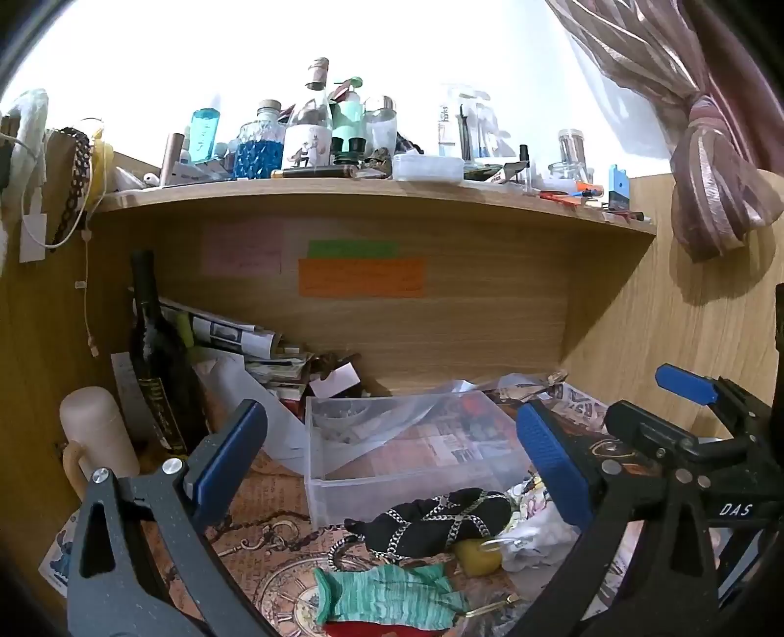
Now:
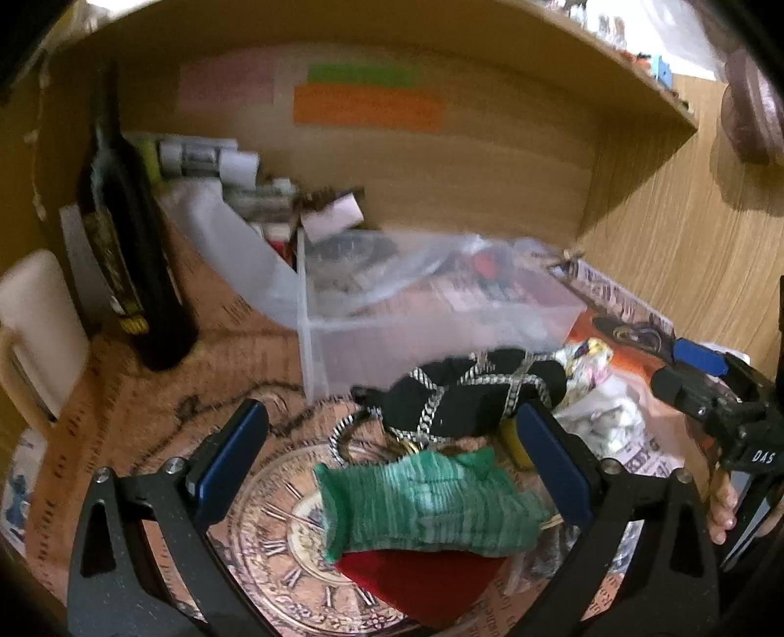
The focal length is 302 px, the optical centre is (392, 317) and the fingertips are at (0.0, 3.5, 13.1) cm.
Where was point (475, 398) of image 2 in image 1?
[429, 530]
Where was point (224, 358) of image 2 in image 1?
[250, 491]
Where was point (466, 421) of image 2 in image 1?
[419, 545]
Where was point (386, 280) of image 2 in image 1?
[380, 430]
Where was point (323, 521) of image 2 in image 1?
[318, 603]
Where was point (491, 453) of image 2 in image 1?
[440, 566]
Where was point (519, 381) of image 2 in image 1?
[462, 519]
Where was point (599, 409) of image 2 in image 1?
[524, 535]
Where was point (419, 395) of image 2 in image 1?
[390, 527]
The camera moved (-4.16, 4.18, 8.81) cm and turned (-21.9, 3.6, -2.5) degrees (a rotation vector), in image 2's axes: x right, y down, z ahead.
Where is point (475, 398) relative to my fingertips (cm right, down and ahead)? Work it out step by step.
Same point in image 1: (429, 530)
Lens distortion: significant, but it mostly cancels in the depth
Without the rotation = (429, 530) rotated by (21.9, -3.6, 2.5) degrees = (400, 389)
Parallax in x = 400 - 475 = -75 px
Pixels from centre = 400 - 392 = 8 px
Depth = (focal length · move right - pixels from centre · move ahead) / parallax = (302 · (-4.16) - 8 · 8.81) / (-75) = (-1256.32 - 70.48) / (-75) = -1326.8 / (-75) = 17.7 cm
Right of the camera ≈ 5.1 cm
Down from the camera ≈ 5.0 cm
From the fingertips = (right, down, depth) - fingertips = (5.1, 5.0, 17.7) - (0.0, 3.5, 13.1) = (5.1, 1.5, 4.6) cm
Between the fingers? no
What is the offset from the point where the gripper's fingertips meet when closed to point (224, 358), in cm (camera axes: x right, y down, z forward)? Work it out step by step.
Same point in image 1: (250, 491)
Lens distortion: too large to triangulate
Estimated depth ≈ 24.2 cm
Right of the camera ≈ -15.3 cm
Down from the camera ≈ 3.7 cm
From the fingertips = (right, down, depth) - fingertips = (-15.3, 3.7, 24.2) - (0.0, 3.5, 13.1) = (-15.3, 0.2, 11.1) cm
Between the fingers? no
